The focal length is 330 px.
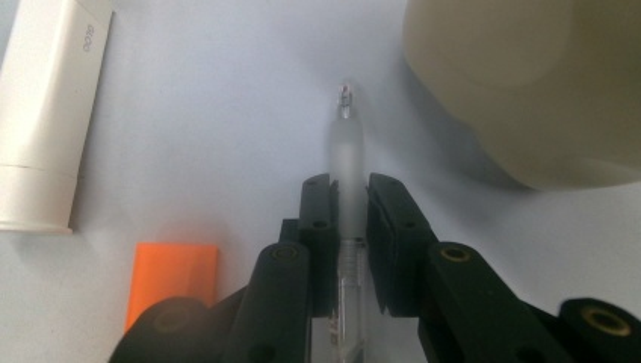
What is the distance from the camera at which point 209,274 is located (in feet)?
0.325

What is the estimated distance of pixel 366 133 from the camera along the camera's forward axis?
0.115 meters

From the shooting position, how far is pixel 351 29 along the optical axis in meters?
0.124

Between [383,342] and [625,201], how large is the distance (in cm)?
9.4

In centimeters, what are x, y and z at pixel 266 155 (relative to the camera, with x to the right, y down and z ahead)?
(-1.9, -0.9, 11.6)

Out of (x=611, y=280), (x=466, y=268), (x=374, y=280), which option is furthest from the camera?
(x=611, y=280)

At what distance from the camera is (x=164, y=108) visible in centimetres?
12.1

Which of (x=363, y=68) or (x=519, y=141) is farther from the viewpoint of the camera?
(x=363, y=68)

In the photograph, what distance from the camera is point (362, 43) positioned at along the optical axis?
123 millimetres

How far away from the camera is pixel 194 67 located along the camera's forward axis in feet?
0.404

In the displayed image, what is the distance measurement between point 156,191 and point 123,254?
2.4cm

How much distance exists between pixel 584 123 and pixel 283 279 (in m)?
0.070

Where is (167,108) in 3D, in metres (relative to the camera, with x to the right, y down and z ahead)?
(-0.056, -0.027, 0.121)

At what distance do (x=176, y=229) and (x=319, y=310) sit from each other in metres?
0.062

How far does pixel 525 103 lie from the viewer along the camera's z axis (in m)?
0.079

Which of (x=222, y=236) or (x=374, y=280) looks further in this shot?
(x=222, y=236)

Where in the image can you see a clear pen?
(345, 161)

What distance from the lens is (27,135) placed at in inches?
3.81
